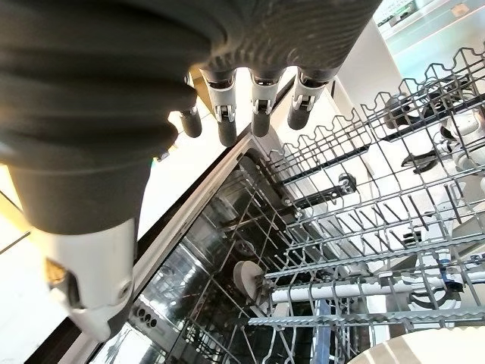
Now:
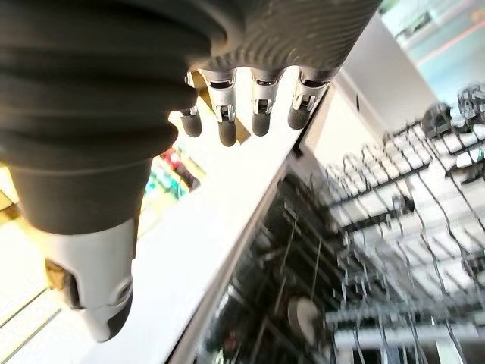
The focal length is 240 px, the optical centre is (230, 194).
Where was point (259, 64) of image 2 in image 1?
on the gripper
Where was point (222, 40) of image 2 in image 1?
on the gripper
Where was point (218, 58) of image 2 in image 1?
on the gripper
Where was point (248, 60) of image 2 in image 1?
on the gripper
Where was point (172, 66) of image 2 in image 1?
on the gripper
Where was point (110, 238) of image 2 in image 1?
on the gripper
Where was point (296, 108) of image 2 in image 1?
on the gripper
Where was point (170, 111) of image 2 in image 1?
on the gripper
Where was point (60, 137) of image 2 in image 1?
on the gripper
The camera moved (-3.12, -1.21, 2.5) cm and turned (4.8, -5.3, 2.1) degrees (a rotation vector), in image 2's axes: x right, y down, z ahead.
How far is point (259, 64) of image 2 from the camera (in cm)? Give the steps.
In image 1: it moves with the camera, so can't triangulate
Depth ≈ 7.8 cm
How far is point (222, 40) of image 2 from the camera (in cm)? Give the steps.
In image 1: it moves with the camera, so can't triangulate
Depth ≈ 6.2 cm
